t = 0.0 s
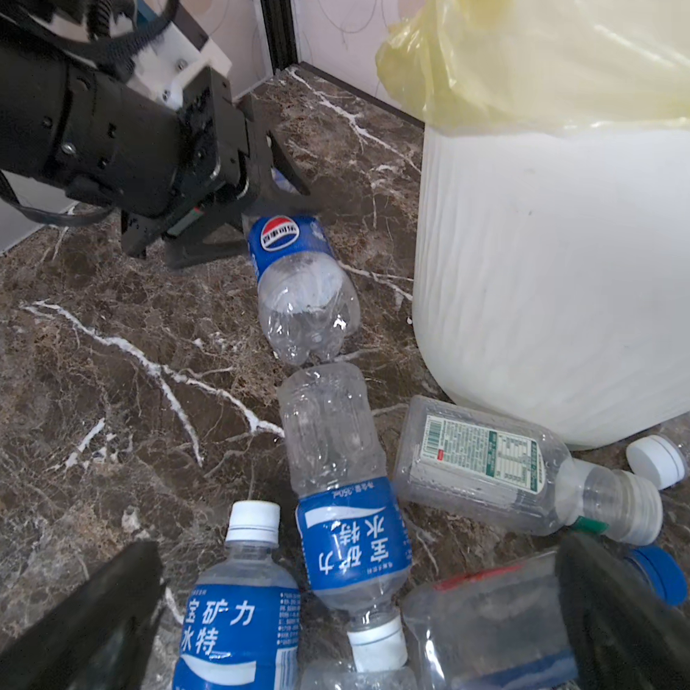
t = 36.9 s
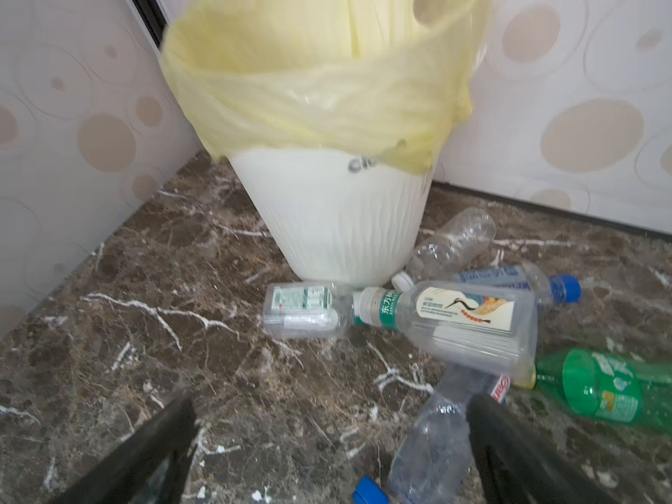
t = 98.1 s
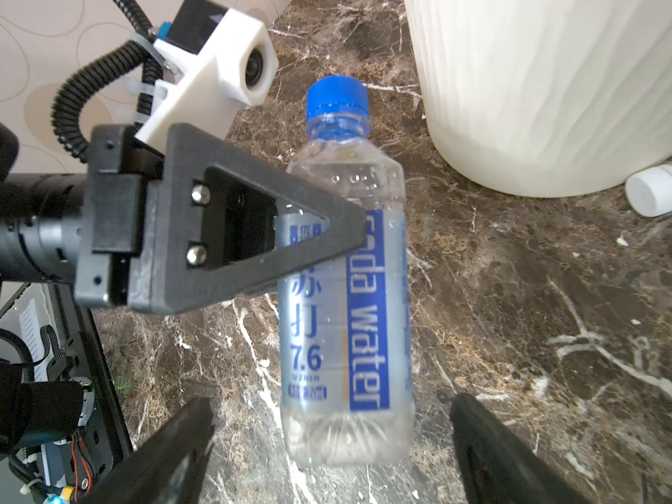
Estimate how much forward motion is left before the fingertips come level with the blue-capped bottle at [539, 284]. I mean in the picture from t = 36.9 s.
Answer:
8.2 in
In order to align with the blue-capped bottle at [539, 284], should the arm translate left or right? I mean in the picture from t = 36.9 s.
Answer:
right
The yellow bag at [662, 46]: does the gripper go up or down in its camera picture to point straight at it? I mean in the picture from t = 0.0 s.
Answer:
up
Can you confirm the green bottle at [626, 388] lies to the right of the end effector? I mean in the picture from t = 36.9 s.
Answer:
yes
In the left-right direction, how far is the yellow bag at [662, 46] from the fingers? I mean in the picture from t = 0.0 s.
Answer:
2.7 in to the right
